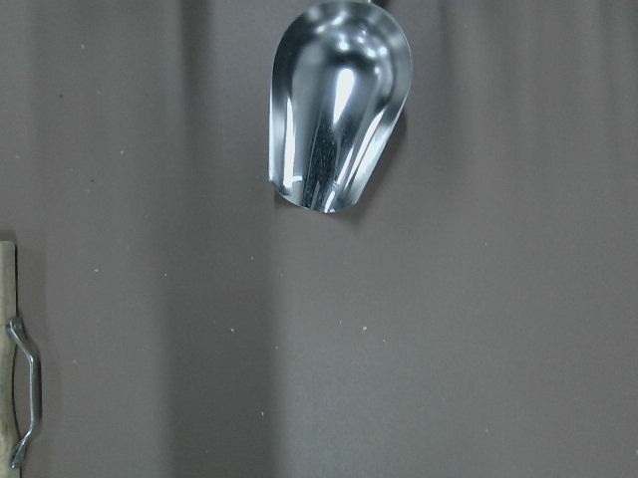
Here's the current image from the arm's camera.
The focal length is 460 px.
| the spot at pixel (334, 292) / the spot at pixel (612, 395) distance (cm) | 22.0 |
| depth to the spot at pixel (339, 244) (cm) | 35.0 |
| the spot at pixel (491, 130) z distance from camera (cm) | 34.5 |
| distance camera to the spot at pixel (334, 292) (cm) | 35.0 |
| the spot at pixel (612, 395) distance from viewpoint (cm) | 34.0 |
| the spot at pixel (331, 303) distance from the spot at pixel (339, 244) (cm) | 4.5 |
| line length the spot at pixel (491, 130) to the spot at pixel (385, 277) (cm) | 13.6 |
